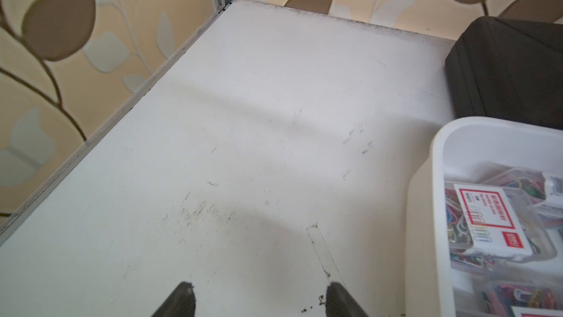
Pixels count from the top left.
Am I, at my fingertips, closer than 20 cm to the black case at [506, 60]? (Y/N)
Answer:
N.
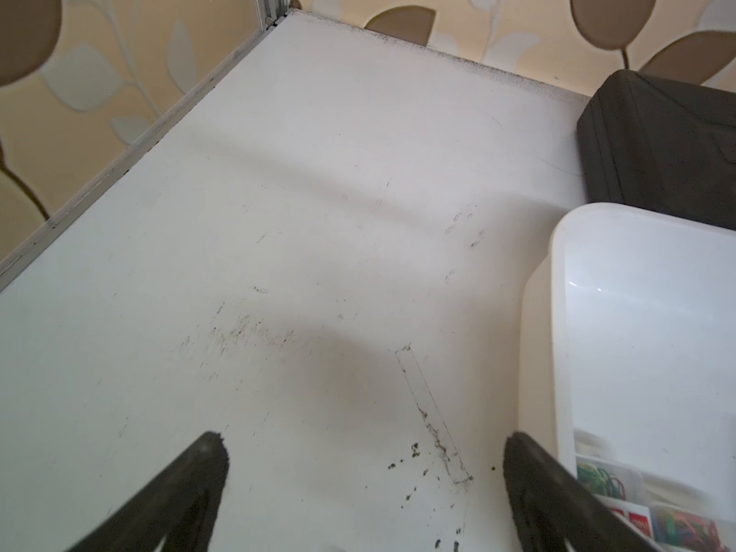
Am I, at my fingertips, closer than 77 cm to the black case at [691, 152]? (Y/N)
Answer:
Y.
